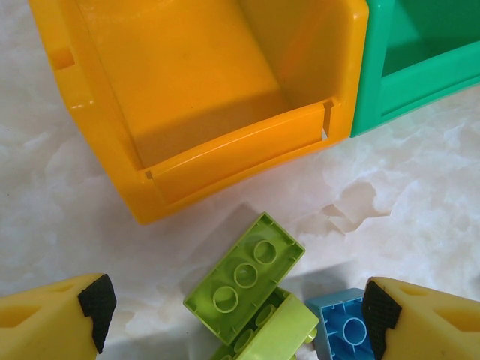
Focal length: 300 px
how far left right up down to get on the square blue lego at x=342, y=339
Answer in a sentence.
Before approaching the square blue lego at x=342, y=339, the arm must first move 5.5 centimetres right and 6.9 centimetres down.
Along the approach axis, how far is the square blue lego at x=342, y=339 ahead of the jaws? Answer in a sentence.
The approach depth from the fingertips to the square blue lego at x=342, y=339 is about 3.3 centimetres.
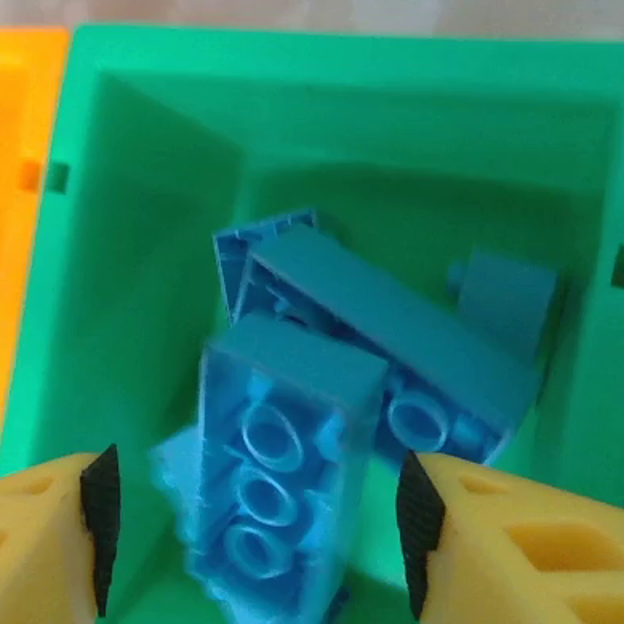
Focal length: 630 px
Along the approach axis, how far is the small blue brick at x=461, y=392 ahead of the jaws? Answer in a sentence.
The approach depth from the fingertips to the small blue brick at x=461, y=392 is about 2.8 centimetres.
